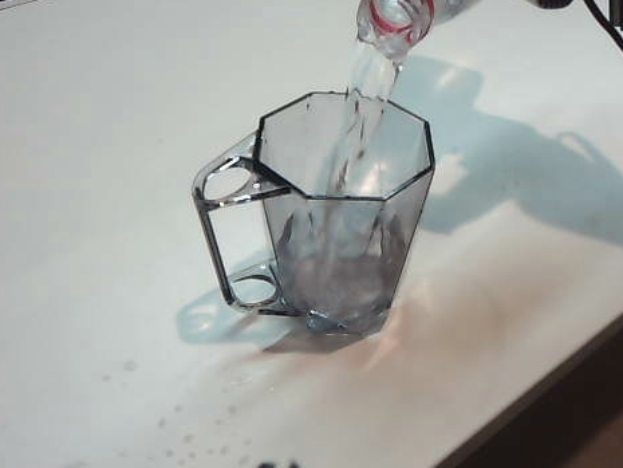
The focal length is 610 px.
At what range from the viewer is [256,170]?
0.254 m

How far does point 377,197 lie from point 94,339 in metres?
0.167

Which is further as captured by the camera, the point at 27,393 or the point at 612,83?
the point at 612,83

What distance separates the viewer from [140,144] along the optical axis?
0.425 m

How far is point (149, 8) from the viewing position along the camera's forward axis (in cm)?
56.4

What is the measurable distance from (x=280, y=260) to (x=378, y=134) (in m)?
0.075

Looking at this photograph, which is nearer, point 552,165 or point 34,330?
point 34,330

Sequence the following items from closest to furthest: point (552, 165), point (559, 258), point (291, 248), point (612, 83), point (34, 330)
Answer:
point (291, 248) < point (34, 330) < point (559, 258) < point (552, 165) < point (612, 83)

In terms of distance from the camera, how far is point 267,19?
553 millimetres

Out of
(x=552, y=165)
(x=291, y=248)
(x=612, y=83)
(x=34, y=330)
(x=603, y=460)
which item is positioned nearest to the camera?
(x=291, y=248)

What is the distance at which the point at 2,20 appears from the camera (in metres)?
0.547

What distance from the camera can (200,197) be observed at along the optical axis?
0.256 meters

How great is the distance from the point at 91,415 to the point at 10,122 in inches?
9.94

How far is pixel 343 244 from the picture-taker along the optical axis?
26.4 cm

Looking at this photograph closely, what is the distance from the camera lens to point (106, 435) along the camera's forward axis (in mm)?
276

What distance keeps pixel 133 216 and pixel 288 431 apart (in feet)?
0.562

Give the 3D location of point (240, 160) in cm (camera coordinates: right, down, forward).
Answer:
(-3.0, -3.1, 25.9)

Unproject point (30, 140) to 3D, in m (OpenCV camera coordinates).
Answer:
(-0.192, -0.064, 0.428)

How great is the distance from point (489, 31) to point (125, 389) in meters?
0.430

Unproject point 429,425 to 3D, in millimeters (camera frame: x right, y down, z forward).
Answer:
(54, 88, 277)

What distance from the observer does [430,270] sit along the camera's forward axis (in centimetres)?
34.3
